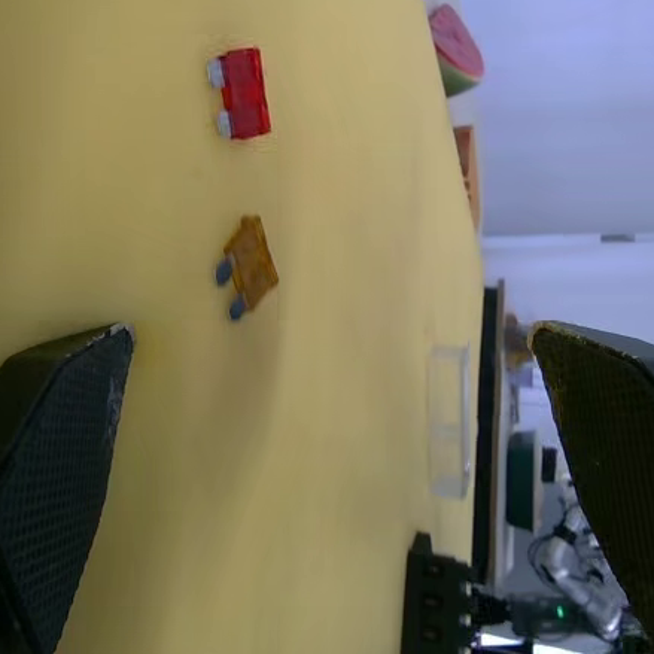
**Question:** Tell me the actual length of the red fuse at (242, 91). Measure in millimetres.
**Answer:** Approximately 18 millimetres.

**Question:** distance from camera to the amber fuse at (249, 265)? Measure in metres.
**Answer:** Approximately 0.135 metres.

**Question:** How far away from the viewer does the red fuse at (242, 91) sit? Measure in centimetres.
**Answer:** Approximately 12.2 centimetres.

